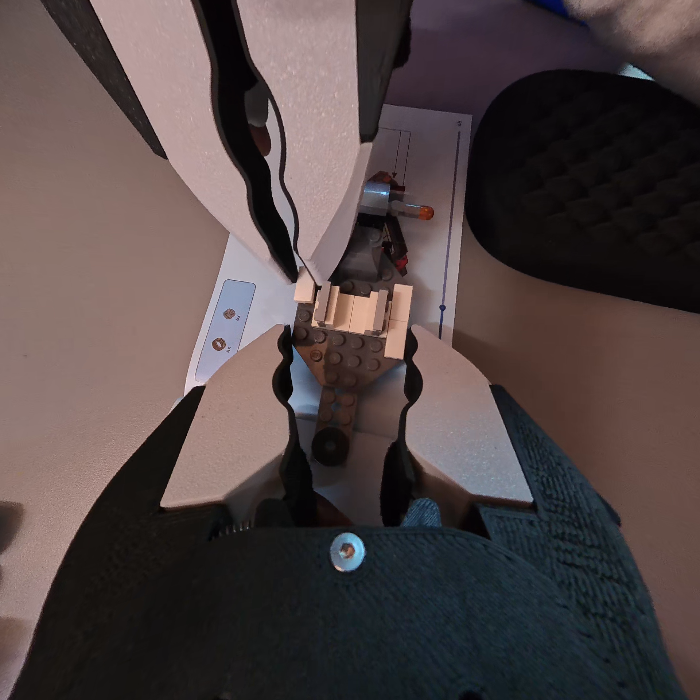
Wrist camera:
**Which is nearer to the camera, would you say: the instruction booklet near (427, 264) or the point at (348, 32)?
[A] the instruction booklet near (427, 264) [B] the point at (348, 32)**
[B] the point at (348, 32)

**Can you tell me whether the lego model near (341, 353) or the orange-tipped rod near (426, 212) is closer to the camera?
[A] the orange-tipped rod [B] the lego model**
[B] the lego model

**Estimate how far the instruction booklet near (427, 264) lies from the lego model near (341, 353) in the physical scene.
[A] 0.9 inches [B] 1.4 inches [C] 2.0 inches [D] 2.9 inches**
[D] 2.9 inches

